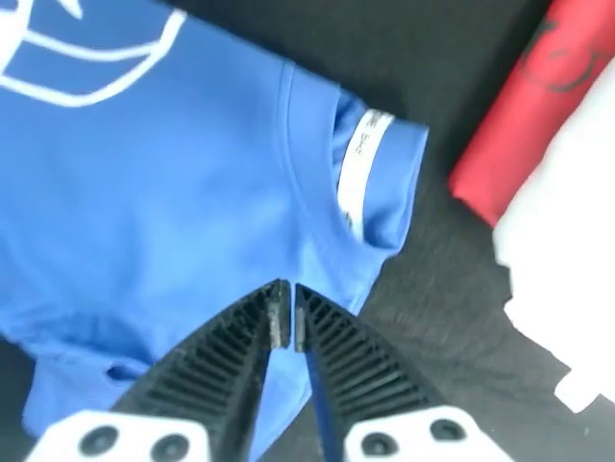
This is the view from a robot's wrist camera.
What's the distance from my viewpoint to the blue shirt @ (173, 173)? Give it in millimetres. 190 mm
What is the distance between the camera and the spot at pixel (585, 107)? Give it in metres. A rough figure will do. 0.16 m
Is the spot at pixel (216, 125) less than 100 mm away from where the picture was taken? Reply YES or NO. NO
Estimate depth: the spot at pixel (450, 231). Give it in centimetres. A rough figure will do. 21 cm
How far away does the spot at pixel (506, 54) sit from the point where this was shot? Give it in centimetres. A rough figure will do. 19 cm
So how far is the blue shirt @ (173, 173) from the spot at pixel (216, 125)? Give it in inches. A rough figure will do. 1 in
